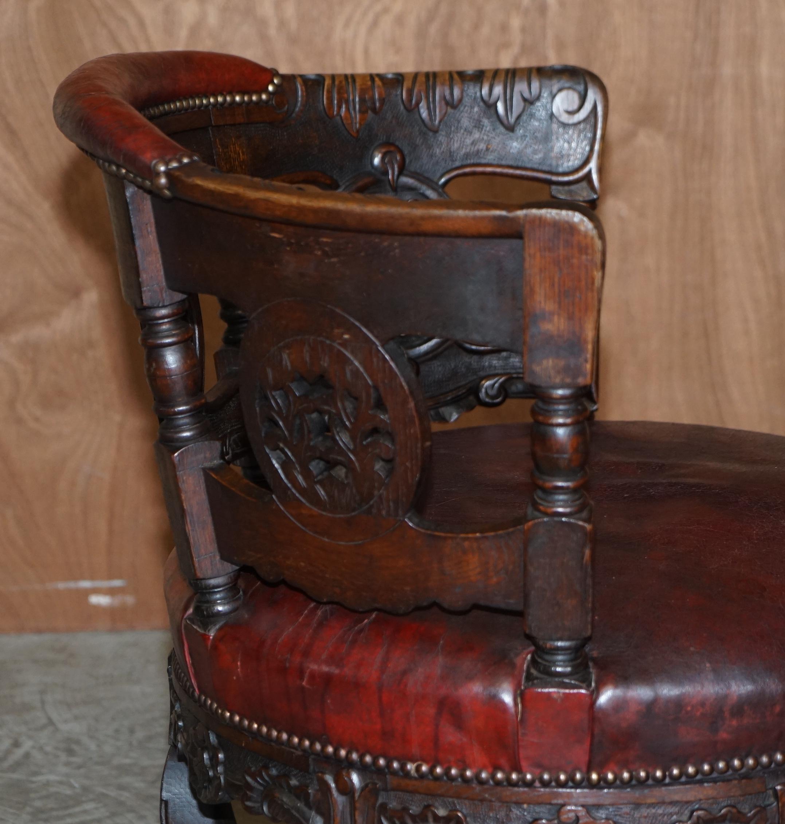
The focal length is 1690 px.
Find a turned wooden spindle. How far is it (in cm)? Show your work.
Position in the image: (183, 425)
Opposite edges: (163, 306), (217, 618)
Size in pixels = √((217 − 163)² + (618 − 306)²) = 317 px
Physical size ≈ 23.5 cm
Distance from the camera = focal length × physical size / size in pixels = 1690 × 23.5 / 317 = 125.3 cm
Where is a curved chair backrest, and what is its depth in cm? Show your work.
Position in the image: (356, 315)
Opposite edges: (233, 58), (544, 671)
Size in pixels = √((544 − 233)² + (671 − 58)²) = 687 px
Physical size ≈ 48.5 cm
Distance from the camera = focal length × physical size / size in pixels = 1690 × 48.5 / 687 = 119.3 cm
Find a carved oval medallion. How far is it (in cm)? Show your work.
Position in the image: (329, 412)
Opposite edges: (267, 306), (390, 516)
Size in pixels = √((390 − 267)² + (516 − 306)²) = 243 px
Physical size ≈ 16.9 cm
Distance from the camera = focal length × physical size / size in pixels = 1690 × 16.9 / 243 = 117.5 cm
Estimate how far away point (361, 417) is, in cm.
115.7
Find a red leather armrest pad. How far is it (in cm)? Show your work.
Position in the image: (136, 89)
Opposite edges: (58, 127), (269, 69)
Size in pixels = √((269 − 58)² + (127 − 69)²) = 219 px
Physical size ≈ 16.4 cm
Distance from the camera = focal length × physical size / size in pixels = 1690 × 16.4 / 219 = 126.6 cm
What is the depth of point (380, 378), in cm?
113.9
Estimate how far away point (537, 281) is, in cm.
106.2
